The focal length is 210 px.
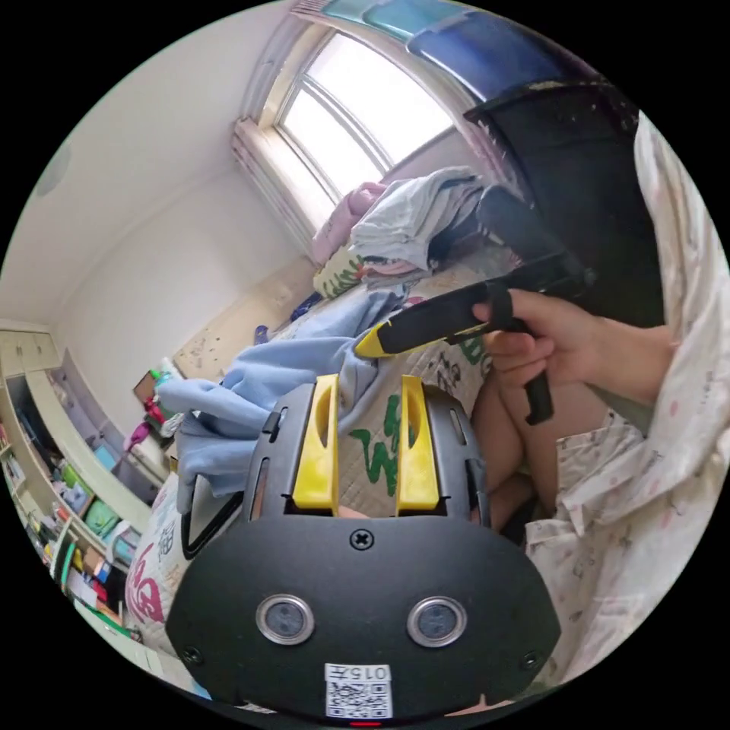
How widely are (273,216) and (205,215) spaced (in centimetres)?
85.5

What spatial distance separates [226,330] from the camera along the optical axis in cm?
201.0

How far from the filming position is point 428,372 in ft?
0.948

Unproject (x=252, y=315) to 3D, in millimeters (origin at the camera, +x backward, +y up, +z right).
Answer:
(-2135, 632, -1301)

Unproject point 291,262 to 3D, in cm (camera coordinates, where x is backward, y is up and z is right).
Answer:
(-229.3, 132.6, -93.2)

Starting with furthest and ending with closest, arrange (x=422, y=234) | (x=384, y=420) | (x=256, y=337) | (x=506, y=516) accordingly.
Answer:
1. (x=256, y=337)
2. (x=422, y=234)
3. (x=506, y=516)
4. (x=384, y=420)

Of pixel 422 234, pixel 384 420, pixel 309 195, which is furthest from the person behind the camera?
pixel 309 195

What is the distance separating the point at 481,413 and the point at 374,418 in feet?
0.732

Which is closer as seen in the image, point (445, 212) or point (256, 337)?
point (445, 212)

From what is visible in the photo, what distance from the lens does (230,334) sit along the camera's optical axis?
2.025 meters

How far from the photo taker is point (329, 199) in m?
1.713

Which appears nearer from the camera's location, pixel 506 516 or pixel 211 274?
pixel 506 516

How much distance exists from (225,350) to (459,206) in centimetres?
238.8

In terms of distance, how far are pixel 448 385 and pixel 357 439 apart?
0.153 meters

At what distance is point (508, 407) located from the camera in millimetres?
343

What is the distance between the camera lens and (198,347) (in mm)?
1871

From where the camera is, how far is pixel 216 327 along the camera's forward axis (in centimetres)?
196.1

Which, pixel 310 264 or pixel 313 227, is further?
pixel 310 264

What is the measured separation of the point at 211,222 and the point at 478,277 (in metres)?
2.903

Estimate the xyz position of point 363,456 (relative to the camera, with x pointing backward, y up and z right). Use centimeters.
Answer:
(-24.0, -9.8, -0.7)

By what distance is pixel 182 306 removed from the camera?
5.781 ft

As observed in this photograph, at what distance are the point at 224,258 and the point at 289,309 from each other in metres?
1.012

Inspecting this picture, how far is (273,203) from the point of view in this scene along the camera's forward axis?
5.780 ft
